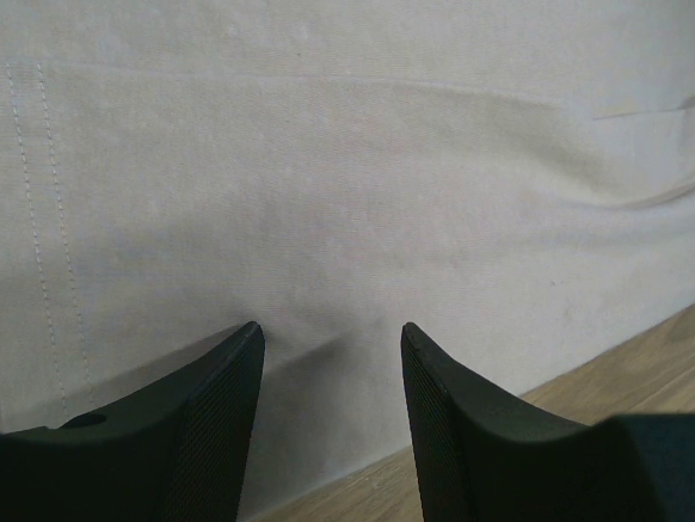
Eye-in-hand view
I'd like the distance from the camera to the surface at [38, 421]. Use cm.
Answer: about 12.7 cm
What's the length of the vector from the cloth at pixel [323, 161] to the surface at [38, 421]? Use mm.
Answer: about 118 mm
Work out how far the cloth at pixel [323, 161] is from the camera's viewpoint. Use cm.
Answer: about 16.8 cm
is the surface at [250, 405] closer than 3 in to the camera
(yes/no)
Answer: no
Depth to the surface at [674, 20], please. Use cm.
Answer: about 26.5 cm
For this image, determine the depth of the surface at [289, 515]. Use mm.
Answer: about 155 mm
